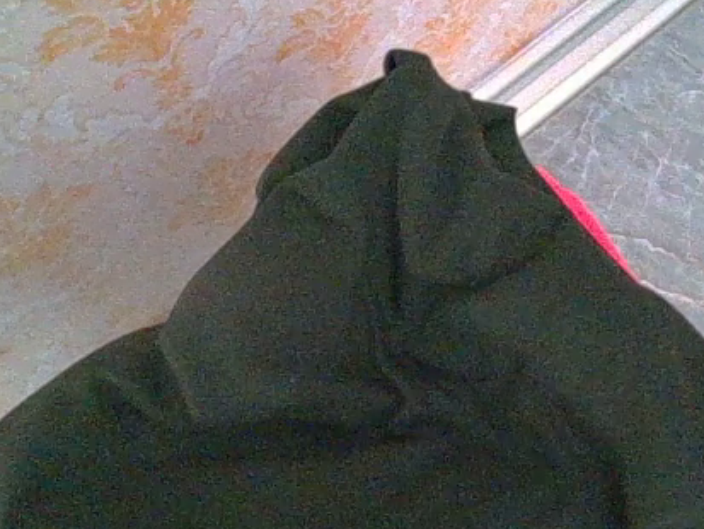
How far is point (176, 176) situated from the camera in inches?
10.74

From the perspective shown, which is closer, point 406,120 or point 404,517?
point 404,517

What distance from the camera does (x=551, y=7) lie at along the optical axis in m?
0.389

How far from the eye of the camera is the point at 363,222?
7.35 inches

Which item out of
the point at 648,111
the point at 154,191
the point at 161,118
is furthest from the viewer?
the point at 648,111

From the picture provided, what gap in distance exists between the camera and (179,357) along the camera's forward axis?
0.173 meters

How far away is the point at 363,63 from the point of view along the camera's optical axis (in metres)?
0.301

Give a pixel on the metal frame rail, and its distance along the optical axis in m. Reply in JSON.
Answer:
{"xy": [631, 11], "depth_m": 0.383}

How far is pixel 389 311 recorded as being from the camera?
19.1cm

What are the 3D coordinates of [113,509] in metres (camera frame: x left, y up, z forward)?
(0.060, -0.062, 0.169)

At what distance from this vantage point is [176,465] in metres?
0.175

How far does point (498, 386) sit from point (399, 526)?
0.047 metres

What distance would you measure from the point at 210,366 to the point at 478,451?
0.075 metres

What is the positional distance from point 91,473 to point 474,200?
126 mm

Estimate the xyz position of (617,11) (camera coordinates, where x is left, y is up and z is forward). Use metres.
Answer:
(-0.154, 0.146, 0.384)

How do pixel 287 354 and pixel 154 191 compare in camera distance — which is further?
pixel 154 191

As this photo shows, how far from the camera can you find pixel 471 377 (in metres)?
0.187

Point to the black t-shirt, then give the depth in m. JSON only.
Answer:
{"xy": [427, 386], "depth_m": 0.189}

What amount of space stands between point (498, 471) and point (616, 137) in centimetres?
23.5
